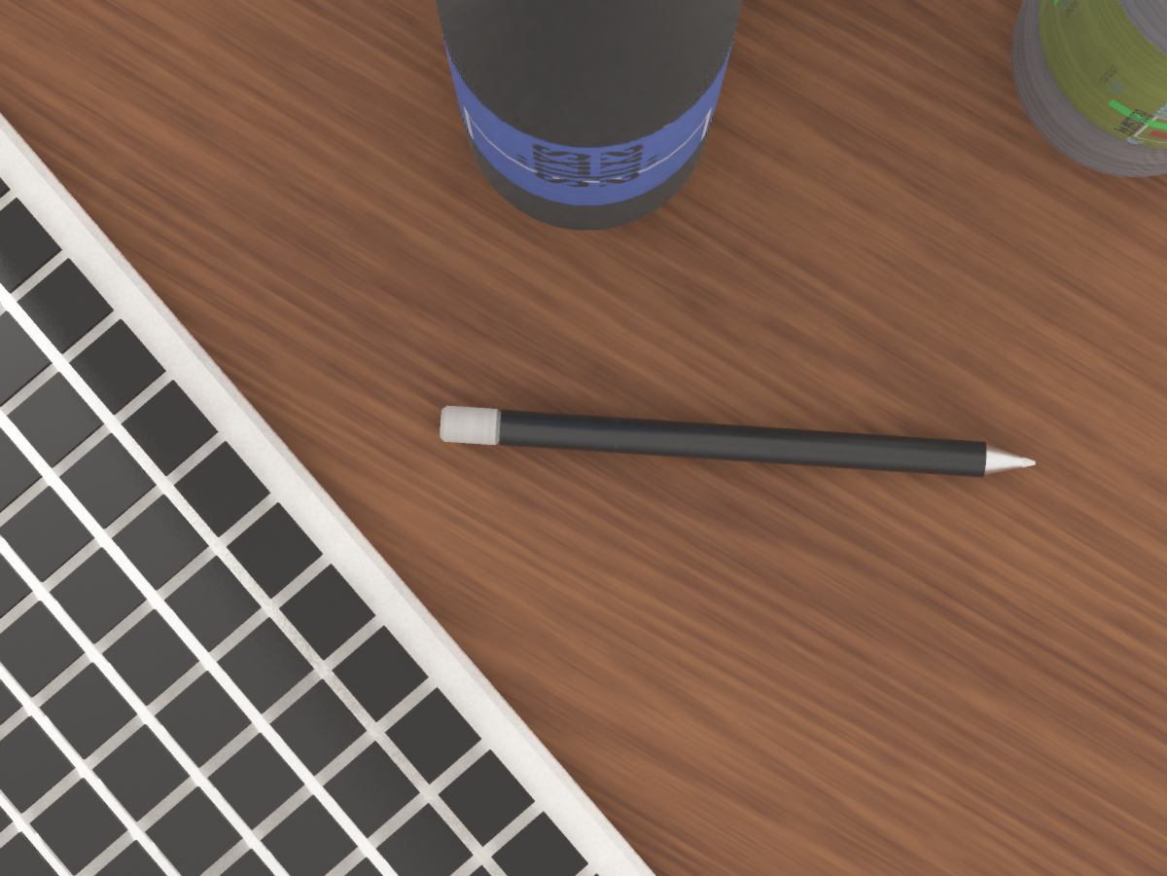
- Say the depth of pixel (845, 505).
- 25.6 inches
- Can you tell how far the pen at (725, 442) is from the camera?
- 25.3 inches
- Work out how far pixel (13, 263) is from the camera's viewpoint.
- 25.1 inches
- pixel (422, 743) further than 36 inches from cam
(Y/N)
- N
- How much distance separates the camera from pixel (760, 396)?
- 25.7 inches
